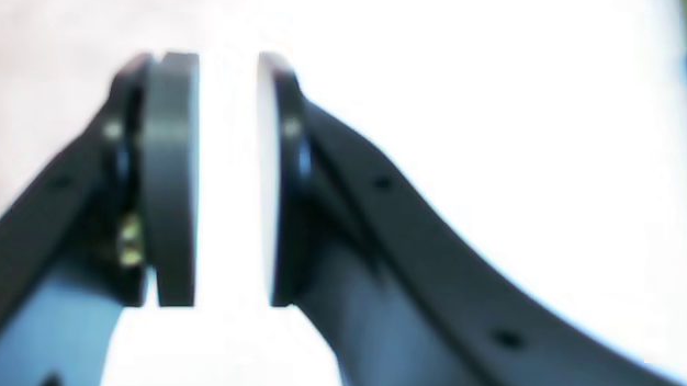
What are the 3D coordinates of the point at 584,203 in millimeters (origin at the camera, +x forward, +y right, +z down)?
(282, 99, 3)

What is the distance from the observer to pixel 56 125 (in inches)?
8.76

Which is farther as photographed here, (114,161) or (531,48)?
(531,48)

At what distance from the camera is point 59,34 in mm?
225

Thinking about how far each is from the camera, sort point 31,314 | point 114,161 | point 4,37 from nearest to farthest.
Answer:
point 31,314, point 114,161, point 4,37

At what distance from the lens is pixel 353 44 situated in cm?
26.1

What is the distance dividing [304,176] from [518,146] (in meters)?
0.203

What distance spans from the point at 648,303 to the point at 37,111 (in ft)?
0.863

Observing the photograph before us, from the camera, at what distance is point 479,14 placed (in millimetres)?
279

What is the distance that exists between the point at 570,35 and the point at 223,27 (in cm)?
15.7

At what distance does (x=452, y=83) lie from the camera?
0.272 m

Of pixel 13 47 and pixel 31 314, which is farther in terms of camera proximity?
pixel 13 47

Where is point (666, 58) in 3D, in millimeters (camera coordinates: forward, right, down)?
(301, 144, -63)

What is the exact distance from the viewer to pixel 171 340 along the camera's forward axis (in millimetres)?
228

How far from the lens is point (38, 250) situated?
0.066m

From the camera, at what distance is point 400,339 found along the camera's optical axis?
7.1 centimetres

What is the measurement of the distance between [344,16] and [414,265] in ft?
0.685

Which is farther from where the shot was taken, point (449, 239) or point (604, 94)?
point (604, 94)

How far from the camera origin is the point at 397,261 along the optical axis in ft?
0.234

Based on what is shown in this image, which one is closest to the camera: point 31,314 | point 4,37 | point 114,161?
point 31,314

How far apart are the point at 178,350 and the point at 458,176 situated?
5.29 inches

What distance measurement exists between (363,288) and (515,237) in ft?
0.668

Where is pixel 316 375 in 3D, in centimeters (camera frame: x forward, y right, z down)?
(24.2, -1.2, 6.9)
